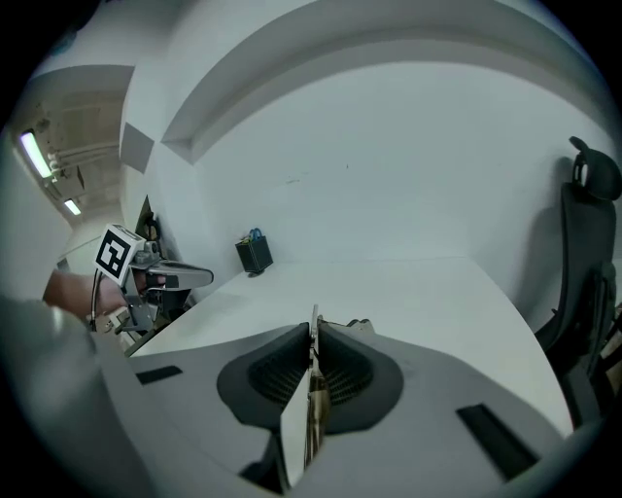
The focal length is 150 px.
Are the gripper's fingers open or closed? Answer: They're closed together around something thin.
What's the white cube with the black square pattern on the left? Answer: A fiducial marker cube
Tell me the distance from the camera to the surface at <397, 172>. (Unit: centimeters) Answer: About 35.5 centimeters.
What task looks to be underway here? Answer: The gripper is holding a thin, flat item over the table, but the exact task isn't clear.
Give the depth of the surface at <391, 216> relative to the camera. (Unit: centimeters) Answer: About 40.7 centimeters.
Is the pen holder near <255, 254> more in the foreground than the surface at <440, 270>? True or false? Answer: False.
